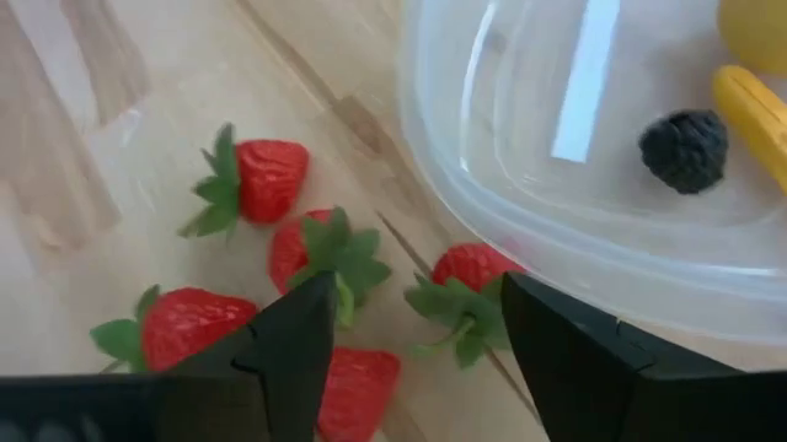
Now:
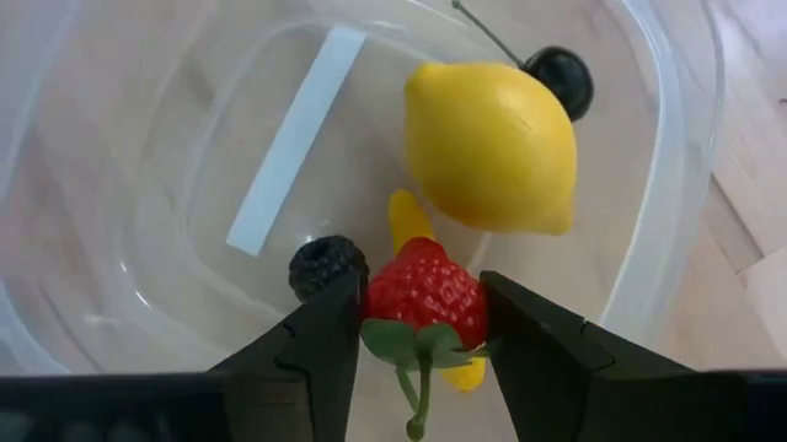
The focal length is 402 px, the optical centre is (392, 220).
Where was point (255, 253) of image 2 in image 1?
[581, 159]
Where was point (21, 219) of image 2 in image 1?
[360, 171]
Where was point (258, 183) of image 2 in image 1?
[568, 99]
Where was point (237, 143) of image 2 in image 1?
[537, 74]
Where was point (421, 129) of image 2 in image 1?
out of view
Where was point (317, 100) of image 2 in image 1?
[599, 27]
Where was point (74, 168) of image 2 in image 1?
[397, 123]
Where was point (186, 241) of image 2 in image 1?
[512, 161]
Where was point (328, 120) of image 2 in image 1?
[613, 41]
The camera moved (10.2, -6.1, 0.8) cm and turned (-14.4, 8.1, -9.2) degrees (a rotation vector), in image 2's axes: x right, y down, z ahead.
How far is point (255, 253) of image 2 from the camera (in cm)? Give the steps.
Same point in image 1: (581, 159)
Lens distortion: small
Corrected for the turn = (581, 159) rotated by (14.4, -8.1, 9.2) degrees = (540, 84)
Disparity in x = 540 − 255 = 285 px
Pixels from centre = 540 − 392 = 148 px
Depth = (focal length × move right − pixels from centre × move ahead) / disparity = (402 × 10.2 − 148 × 0.8) / 285 = (4100.4 − 118.4) / 285 = 3982 / 285 = 14.0 cm
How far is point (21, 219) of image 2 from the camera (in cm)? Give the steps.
Same point in image 1: (360, 171)
Lens distortion: small
Corrected for the turn = (360, 171) rotated by (14.4, -8.1, 9.2) degrees = (315, 51)
Disparity in x = 315 − 21 = 294 px
Pixels from centre = 315 − 392 = -77 px
Depth = (focal length × move right − pixels from centre × move ahead) / disparity = (402 × 10.2 − (-77) × 0.8) / 294 = (4100.4 − (-61.6)) / 294 = 4162 / 294 = 14.2 cm
